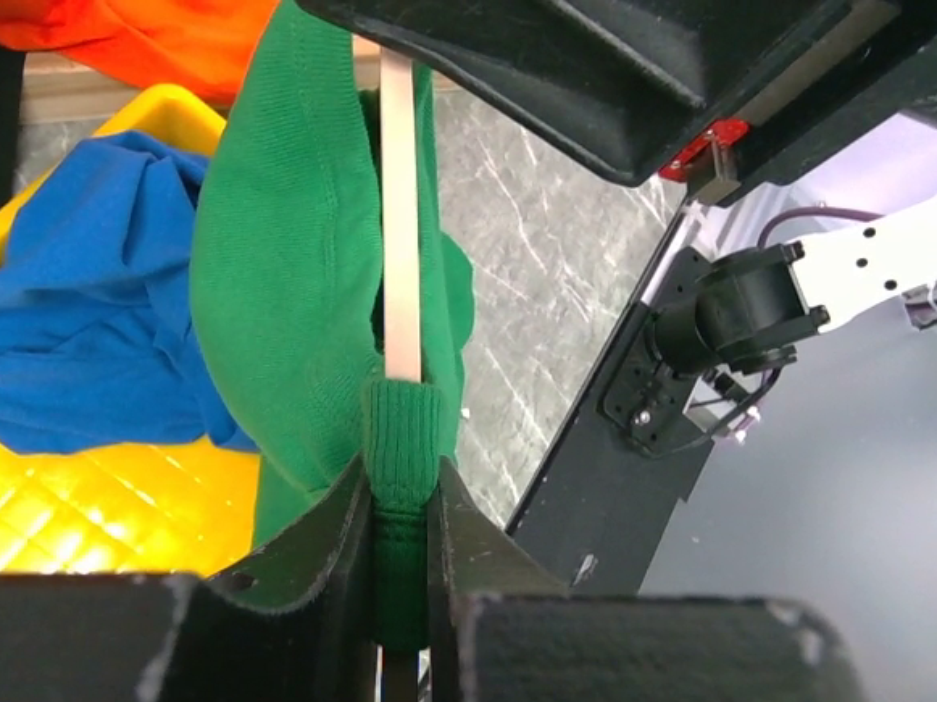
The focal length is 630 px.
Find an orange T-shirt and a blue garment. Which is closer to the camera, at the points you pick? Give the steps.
Orange T-shirt: at (195, 44), depth ≈ 41.3 cm
Blue garment: at (70, 354), depth ≈ 37.0 cm
Comparison: 37.0 < 41.3
Closer to the camera: blue garment
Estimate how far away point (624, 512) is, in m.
0.512
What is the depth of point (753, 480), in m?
0.567
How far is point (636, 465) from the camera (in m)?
0.526
